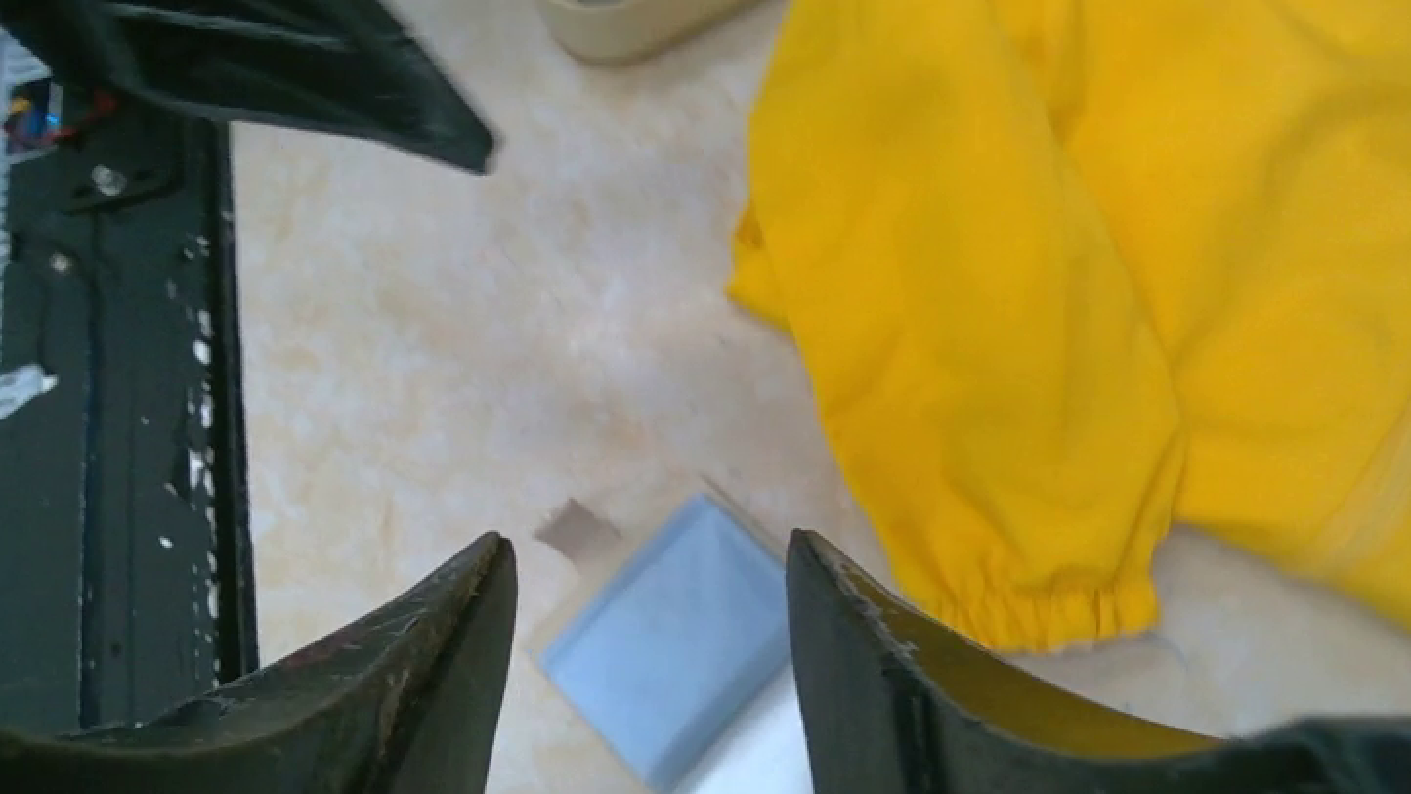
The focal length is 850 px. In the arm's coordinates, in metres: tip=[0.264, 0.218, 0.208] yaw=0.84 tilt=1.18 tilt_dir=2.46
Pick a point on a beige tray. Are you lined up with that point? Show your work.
Beige tray: pixel (618, 28)
Spot straight below the gripper: (718, 638)
Error right in the picture ~ -0.042 m
Error up in the picture ~ 0.282 m
Picture right, in the arm's axes = (cos(yaw), sin(yaw)) = (cos(0.84), sin(0.84)) = (0.667, 0.745)
Picture up, in the arm's axes = (-sin(yaw), cos(yaw)) = (-0.745, 0.667)
Move = error right * picture right + error up * picture up = -0.042 * (0.667, 0.745) + 0.282 * (-0.745, 0.667) = (-0.238, 0.157) m
Goal = tip + move = (0.264, 0.218) + (-0.238, 0.157) = (0.026, 0.375) m
Length of the move = sqrt((-0.238)**2 + 0.157**2) = 0.285 m
Lined up (within 0.02 m)? 0.285 >= 0.02, so no
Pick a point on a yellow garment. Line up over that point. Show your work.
Yellow garment: pixel (1118, 235)
Spot straight below the gripper: (718, 638)
Error right in the picture ~ 0.166 m
Error up in the picture ~ 0.154 m
Picture right, in the arm's axes = (cos(yaw), sin(yaw)) = (cos(0.84), sin(0.84)) = (0.667, 0.745)
Picture up, in the arm's axes = (-sin(yaw), cos(yaw)) = (-0.745, 0.667)
Move = error right * picture right + error up * picture up = 0.166 * (0.667, 0.745) + 0.154 * (-0.745, 0.667) = (-0.004, 0.226) m
Goal = tip + move = (0.264, 0.218) + (-0.004, 0.226) = (0.260, 0.444) m
Length of the move = sqrt((-0.004)**2 + 0.226**2) = 0.226 m
Already lined up (within 0.02 m)? 0.226 >= 0.02, so no
